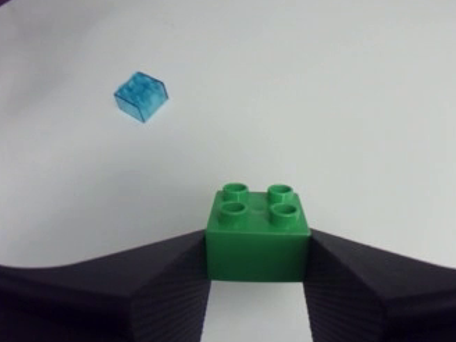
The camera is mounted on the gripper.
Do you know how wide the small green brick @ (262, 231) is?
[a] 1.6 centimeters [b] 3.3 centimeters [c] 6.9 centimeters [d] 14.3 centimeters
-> [b]
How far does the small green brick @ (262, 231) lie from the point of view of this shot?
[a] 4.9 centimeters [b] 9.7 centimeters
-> [b]
